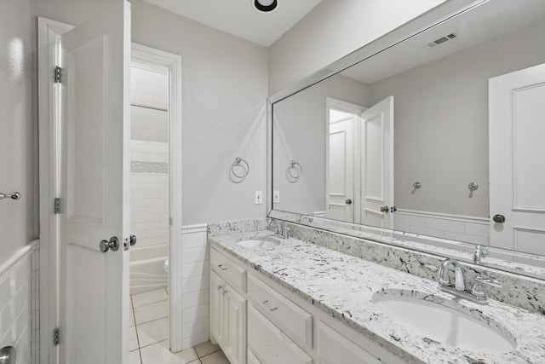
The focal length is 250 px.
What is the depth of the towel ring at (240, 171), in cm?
213.9
